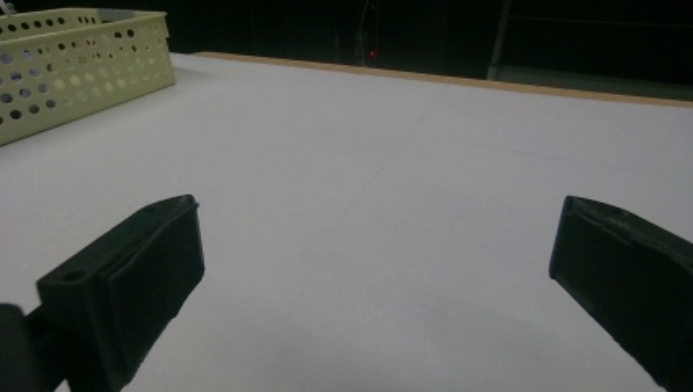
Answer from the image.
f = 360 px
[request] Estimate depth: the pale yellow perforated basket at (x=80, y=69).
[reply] 0.357 m
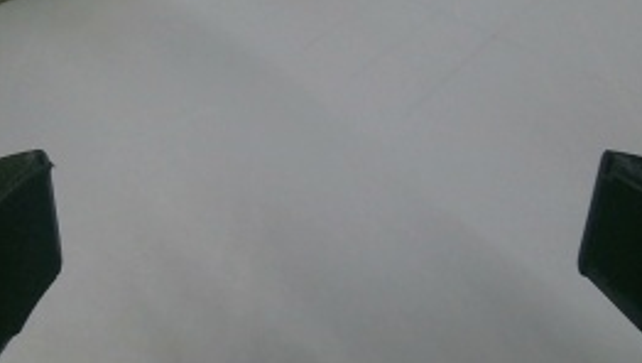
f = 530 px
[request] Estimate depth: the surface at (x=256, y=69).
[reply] 0.231 m
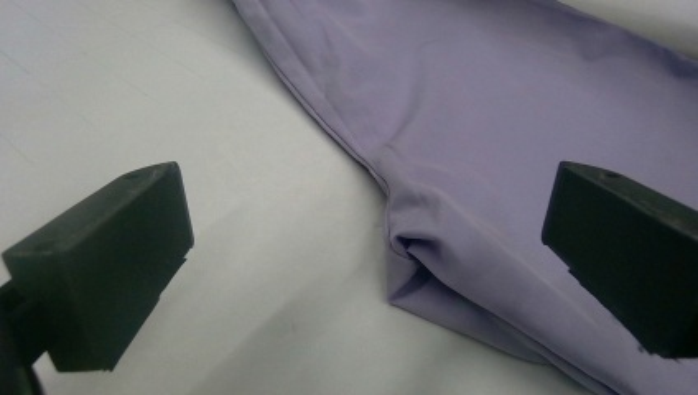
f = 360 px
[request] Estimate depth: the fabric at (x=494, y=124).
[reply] 0.184 m
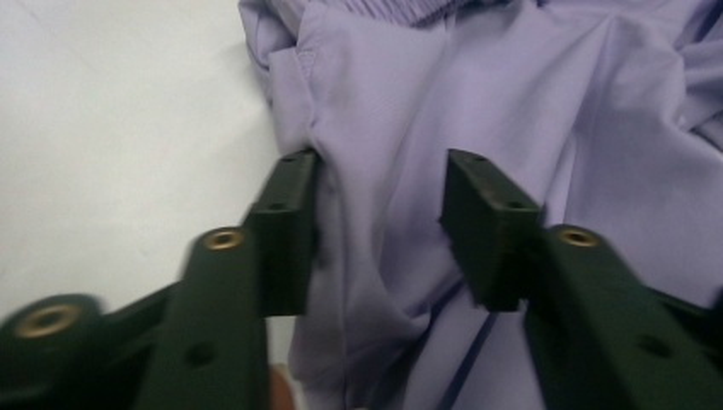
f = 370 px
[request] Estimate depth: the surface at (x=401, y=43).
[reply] 0.154 m
